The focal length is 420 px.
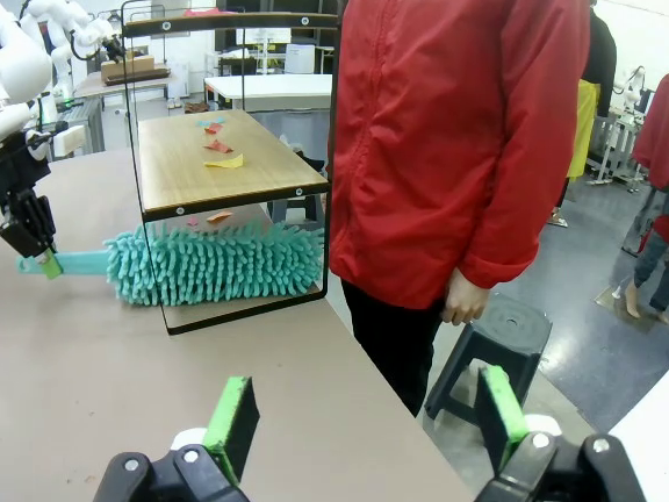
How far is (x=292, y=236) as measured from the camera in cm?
54.8

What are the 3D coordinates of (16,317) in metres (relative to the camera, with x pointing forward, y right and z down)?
(0.505, -0.479, 0.096)

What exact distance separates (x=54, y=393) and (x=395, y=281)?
18.94 inches

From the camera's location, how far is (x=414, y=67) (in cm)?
47.2

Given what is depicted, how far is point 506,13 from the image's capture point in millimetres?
411

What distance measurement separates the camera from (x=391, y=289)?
0.622 m

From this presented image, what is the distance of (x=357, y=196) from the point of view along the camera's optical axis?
23.67 inches

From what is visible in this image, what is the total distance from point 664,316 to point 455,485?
7.112 feet

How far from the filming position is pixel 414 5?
45.7cm

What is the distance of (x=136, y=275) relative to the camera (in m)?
0.499

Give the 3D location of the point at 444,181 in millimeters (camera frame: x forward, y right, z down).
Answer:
(523, 140, -89)

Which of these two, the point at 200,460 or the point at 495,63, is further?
the point at 495,63

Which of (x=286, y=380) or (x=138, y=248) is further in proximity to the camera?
(x=138, y=248)

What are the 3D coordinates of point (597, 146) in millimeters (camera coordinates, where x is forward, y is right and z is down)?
(3502, 2564, -1038)

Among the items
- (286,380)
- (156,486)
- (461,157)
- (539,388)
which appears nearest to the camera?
(156,486)

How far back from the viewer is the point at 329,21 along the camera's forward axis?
1.254 feet

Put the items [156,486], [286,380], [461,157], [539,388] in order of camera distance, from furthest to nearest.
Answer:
[539,388] > [461,157] > [286,380] > [156,486]

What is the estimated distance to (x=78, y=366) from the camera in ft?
1.408

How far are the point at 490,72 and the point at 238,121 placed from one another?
0.431 metres

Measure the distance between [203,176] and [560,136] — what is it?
0.419 meters

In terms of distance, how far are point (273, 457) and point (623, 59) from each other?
4.540m

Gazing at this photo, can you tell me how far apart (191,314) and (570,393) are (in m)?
1.467

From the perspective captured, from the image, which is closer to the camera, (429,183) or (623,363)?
(429,183)
